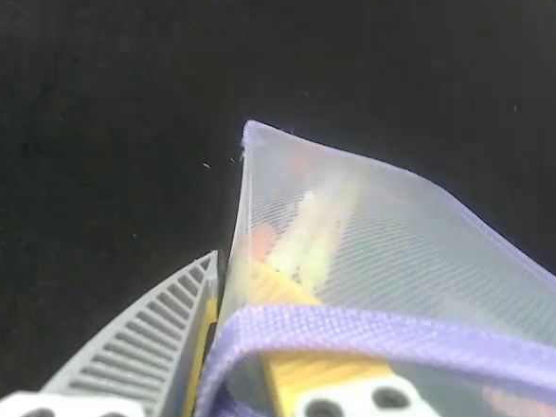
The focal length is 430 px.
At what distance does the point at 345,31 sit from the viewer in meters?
0.295

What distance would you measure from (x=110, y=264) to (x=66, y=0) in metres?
0.156

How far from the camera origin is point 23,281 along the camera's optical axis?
0.749 ft

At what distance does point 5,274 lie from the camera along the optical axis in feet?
0.742

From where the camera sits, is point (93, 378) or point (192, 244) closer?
point (93, 378)

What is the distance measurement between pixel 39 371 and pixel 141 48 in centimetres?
18.9

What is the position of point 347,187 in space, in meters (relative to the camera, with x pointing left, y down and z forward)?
(-0.041, -0.013, 0.256)

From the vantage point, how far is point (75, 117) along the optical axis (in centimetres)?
24.3

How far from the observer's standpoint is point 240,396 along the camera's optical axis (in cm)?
9.2

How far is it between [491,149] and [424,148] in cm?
5.5

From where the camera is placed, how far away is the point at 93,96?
9.72 inches

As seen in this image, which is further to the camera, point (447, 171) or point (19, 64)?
point (447, 171)

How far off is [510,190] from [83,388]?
32.3cm

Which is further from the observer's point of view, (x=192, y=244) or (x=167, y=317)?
(x=192, y=244)

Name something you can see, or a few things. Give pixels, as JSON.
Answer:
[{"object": "pouch", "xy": [393, 251]}]

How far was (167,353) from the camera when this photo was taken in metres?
0.090

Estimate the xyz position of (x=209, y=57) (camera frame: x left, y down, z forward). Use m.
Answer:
(0.043, -0.094, 0.267)

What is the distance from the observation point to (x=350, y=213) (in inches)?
9.39
